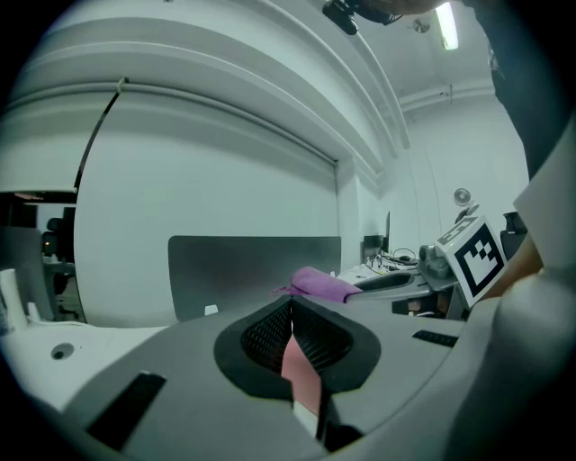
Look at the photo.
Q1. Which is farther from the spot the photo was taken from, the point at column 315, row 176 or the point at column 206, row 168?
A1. The point at column 315, row 176

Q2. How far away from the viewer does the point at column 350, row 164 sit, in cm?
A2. Approx. 120.0 cm

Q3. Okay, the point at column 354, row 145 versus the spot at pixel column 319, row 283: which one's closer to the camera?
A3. The spot at pixel column 319, row 283

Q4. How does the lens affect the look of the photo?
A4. The wide fisheye lens bends straight lines and leaves the corners dark.

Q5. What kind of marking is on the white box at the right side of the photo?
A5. A black and white square marker

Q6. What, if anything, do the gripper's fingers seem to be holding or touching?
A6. A pinkish object

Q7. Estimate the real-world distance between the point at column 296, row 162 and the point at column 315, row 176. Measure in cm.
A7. Approx. 22.3 cm

